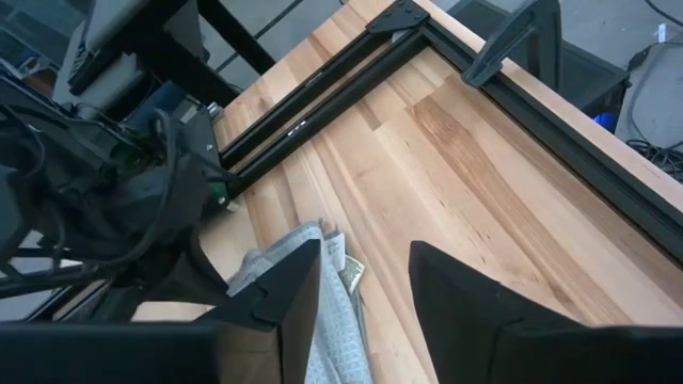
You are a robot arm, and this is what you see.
The pale grey microfiber towel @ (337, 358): how far in front of the fingers, along the direction the hand points?
The pale grey microfiber towel is 13.7 centimeters ahead.
Side offset from my fingertips to the black frame rail?
18.7 centimeters to the right.
To center the gripper on the pale grey microfiber towel, go left or right?
Left, that's it.
Approach-axis distance from fingertips to the black frame rail, please.
13.3 centimeters more.
